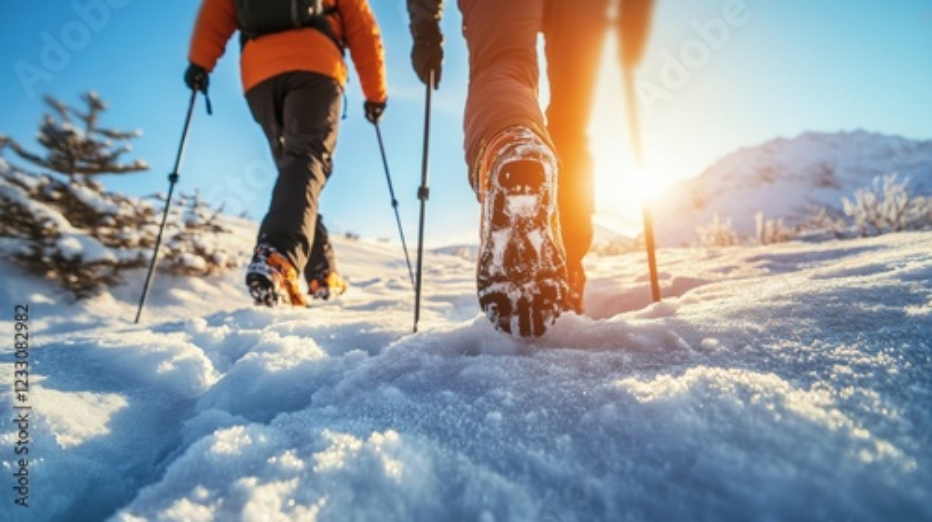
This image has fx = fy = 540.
Find the depth of the black hiking pant. Report lengths in metres. Leave out the unit.
Answer: 2.07
Find the depth of the trekking pole at <424, 198>. Report lengths in metres. Leave out the unit.
Answer: 1.85
Find the depth of the black glove at <427, 51>. Report lengths in metres. Leave out the unit.
Answer: 1.73
Could you tell me how far apart the trekking pole at <424, 198> and the black hiking pant at <297, 155> really are (metres)? Leave out the unit.
Answer: 0.58
Let me know whether the black glove at <427, 51> exceeds 0.2 m in width. True or false?
Answer: false
